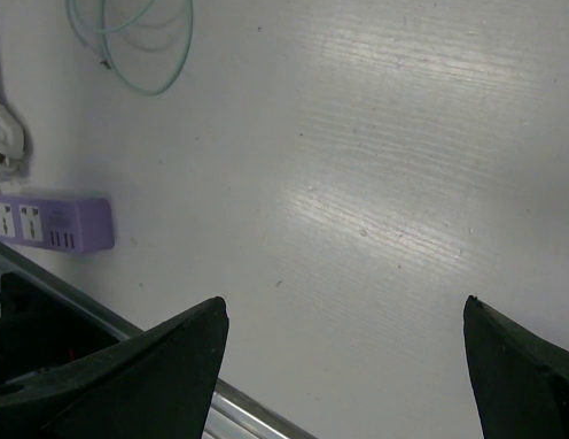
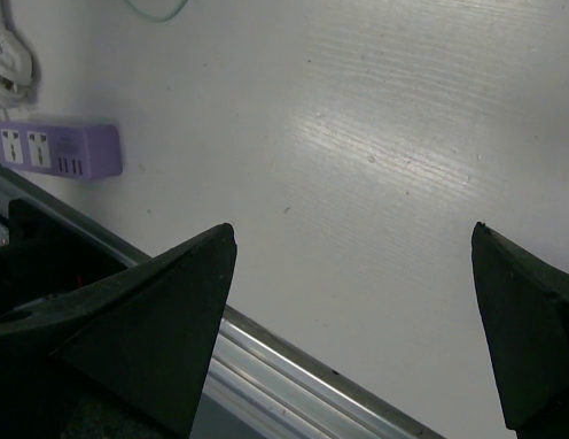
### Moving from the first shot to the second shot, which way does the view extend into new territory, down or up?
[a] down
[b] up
[a] down

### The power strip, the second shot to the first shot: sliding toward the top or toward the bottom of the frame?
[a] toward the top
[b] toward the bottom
[b] toward the bottom

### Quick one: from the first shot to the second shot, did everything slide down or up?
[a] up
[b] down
[a] up

